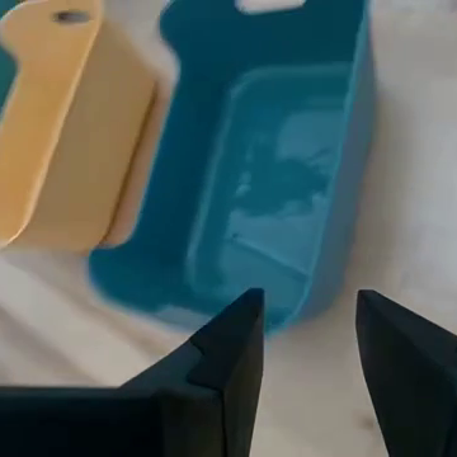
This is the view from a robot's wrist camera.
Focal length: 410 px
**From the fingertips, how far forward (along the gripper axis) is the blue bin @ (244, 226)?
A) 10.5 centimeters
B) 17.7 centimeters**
B)

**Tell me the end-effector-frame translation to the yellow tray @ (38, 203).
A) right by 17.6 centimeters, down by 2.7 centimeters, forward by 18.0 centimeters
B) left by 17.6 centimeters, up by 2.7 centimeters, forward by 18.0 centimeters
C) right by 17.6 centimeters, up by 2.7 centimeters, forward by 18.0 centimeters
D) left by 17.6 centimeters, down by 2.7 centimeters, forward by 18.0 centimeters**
D)

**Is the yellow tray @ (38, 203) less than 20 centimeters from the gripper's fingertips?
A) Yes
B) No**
B)

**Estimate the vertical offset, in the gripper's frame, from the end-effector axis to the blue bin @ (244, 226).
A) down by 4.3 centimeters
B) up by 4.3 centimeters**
A)

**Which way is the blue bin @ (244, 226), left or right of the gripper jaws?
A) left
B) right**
A)

